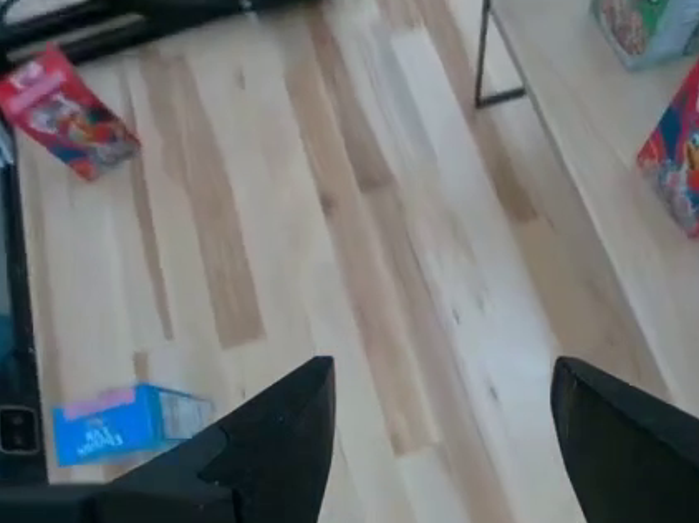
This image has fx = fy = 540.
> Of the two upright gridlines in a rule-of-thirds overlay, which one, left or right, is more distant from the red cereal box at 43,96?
right
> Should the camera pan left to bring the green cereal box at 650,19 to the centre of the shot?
no
